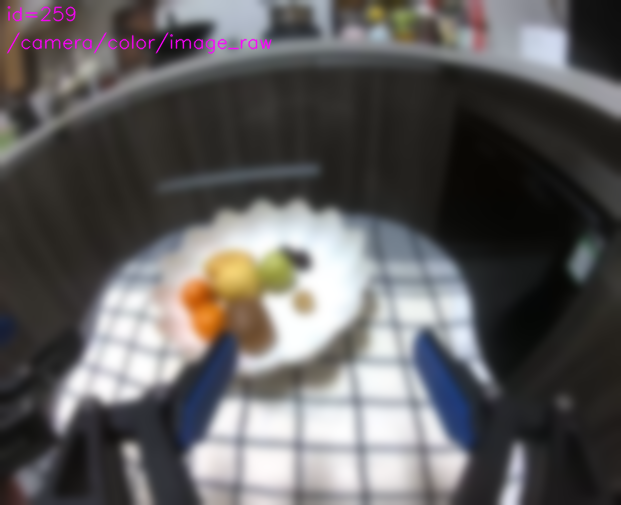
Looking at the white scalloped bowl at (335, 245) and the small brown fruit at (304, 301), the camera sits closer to the small brown fruit.
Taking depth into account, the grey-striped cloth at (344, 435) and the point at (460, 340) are 7.2 in apart.
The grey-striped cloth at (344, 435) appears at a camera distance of 9.1 in.
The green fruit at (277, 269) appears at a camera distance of 14.1 in.
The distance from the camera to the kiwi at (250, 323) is 11.4 in.
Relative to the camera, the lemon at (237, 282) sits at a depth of 13.2 in.
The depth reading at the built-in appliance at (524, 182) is 15.9 in.
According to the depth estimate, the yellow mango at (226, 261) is 15.0 in from the camera.
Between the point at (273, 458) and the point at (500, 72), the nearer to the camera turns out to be the point at (273, 458).
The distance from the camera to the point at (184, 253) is 15.2 in.
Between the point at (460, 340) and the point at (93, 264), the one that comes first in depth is the point at (460, 340).
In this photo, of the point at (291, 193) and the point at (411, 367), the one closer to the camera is the point at (411, 367).
